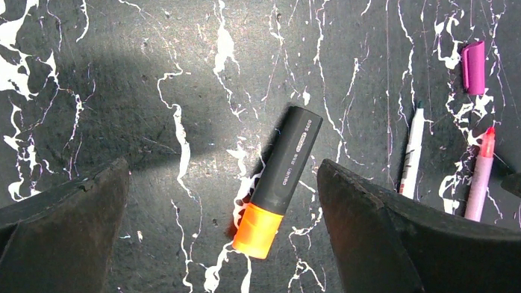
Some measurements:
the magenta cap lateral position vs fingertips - right by 19.7 centimetres
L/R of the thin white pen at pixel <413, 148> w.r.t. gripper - right
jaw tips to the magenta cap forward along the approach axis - 12.2 centimetres
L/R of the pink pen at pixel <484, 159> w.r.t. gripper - right
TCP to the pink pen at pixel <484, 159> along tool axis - 7.3 centimetres
